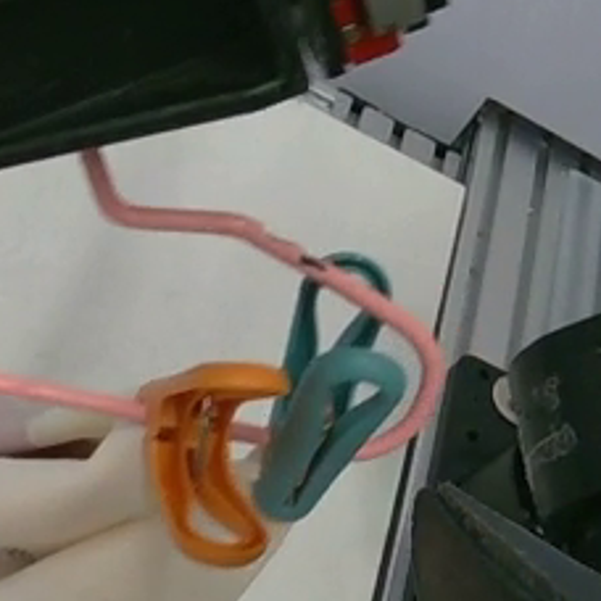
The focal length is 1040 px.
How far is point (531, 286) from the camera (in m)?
0.587
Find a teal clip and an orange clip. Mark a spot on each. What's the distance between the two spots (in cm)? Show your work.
Teal clip: at (325, 420), depth ≈ 18.8 cm
Orange clip: at (196, 401), depth ≈ 18.4 cm
Gap in the image plane ≈ 2.4 cm
Depth gap = 18.8 − 18.4 = 0.4 cm
Total distance = √(gap in the image plane² + depth gap²) = √(2.4² + 0.4²) = 2.4 cm
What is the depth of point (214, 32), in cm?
14.3
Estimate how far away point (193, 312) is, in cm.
49.9
